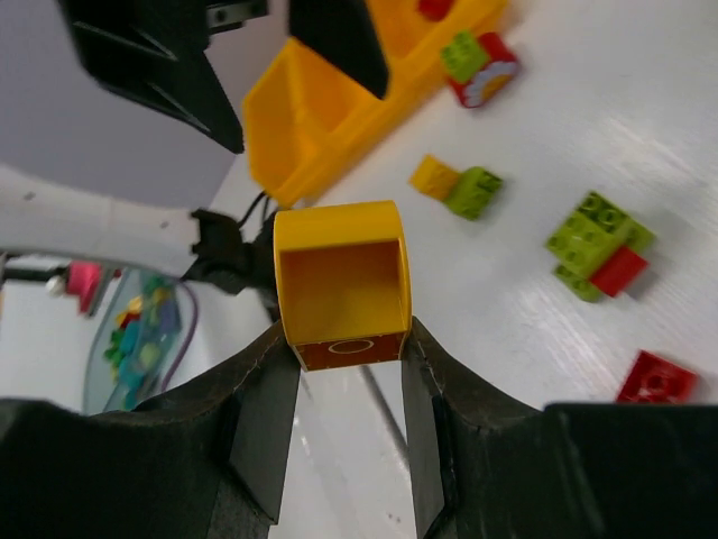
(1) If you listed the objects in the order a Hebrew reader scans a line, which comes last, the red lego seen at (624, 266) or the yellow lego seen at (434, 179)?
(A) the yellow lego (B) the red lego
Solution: A
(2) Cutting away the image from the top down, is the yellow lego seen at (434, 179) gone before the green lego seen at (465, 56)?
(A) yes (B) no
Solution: B
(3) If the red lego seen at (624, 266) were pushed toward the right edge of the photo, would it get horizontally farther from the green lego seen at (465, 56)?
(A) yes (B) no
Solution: A
